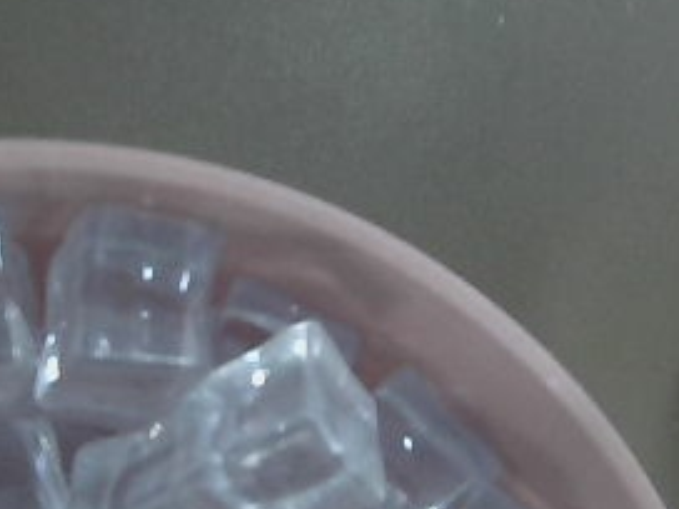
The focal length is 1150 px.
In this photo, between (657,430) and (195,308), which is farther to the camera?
(657,430)

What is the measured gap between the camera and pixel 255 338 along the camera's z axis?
15.8 centimetres

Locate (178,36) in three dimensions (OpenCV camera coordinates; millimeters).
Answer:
(-33, -45, 240)

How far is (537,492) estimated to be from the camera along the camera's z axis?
167mm

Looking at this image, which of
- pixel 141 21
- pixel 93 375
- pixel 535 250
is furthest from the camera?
pixel 535 250

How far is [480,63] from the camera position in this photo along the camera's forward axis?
264mm

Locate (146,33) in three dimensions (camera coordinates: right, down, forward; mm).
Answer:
(-40, -45, 237)

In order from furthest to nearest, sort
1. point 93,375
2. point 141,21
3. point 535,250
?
point 535,250 → point 141,21 → point 93,375

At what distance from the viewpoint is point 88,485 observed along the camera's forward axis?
0.162m

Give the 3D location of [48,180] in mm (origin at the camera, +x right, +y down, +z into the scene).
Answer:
(-35, -9, 138)

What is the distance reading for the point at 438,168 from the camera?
0.259 metres

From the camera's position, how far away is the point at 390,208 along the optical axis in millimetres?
254

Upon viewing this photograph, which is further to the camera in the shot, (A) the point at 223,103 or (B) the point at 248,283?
(A) the point at 223,103

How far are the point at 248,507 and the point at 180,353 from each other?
2.5 cm

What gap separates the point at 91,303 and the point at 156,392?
0.016 meters

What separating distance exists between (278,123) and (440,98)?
0.039 metres

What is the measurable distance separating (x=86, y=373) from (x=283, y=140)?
104mm

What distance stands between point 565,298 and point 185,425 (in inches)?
5.25

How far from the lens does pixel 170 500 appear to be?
0.530 ft

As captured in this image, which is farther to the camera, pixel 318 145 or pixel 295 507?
pixel 318 145

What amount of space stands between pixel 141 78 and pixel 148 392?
98mm

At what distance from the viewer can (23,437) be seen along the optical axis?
0.511 ft

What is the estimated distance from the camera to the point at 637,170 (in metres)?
0.277
